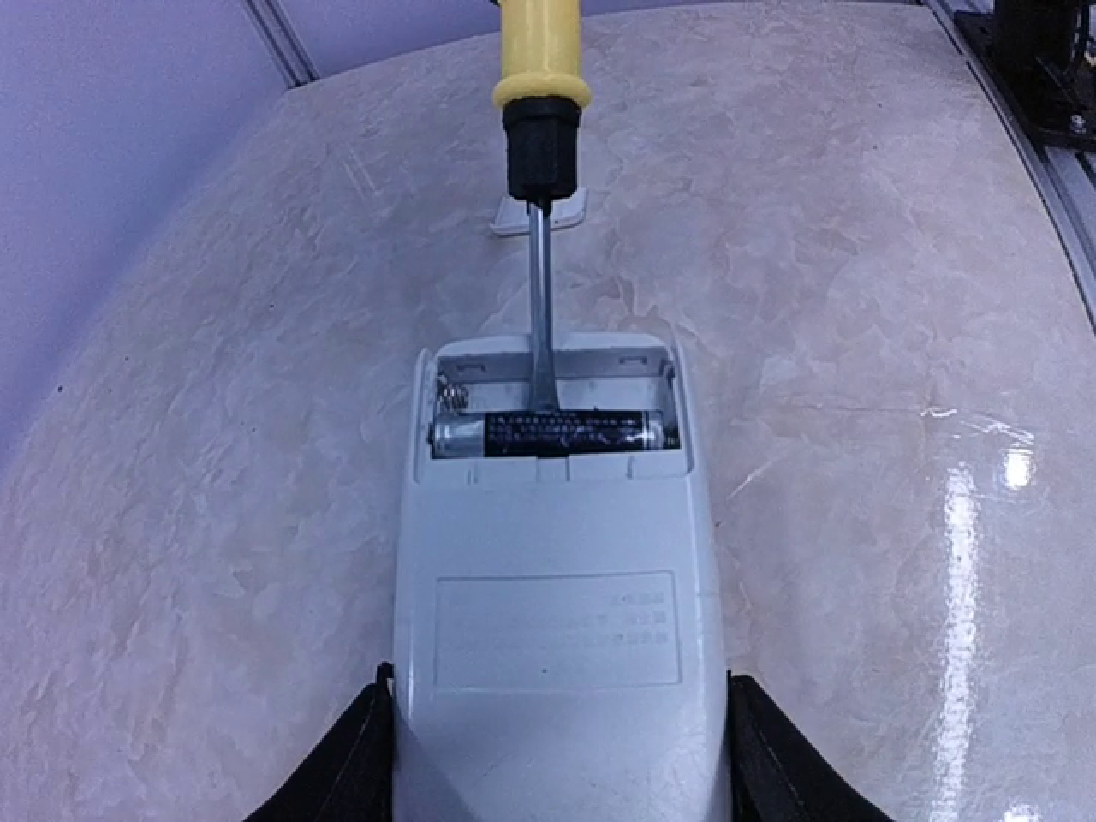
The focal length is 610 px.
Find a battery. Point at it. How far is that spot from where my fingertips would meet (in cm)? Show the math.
Where the fingertips would meet: pixel (557, 711), depth ≈ 9.4 cm
Battery: pixel (500, 432), depth ≈ 10.7 cm
Ahead = object depth - fingertip depth = 10.7 - 9.4 = 1.3 cm
Right of the fingertips ≈ -1.0 cm
Down from the fingertips ≈ -4.7 cm
Distance = sqrt(ahead^2 + right^2 + down^2) = sqrt(1.3^2 + (-1.0)^2 + (-4.7)^2) = 5.0 cm
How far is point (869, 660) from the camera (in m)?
0.155
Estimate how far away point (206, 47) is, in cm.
54.1
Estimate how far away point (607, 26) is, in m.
0.461
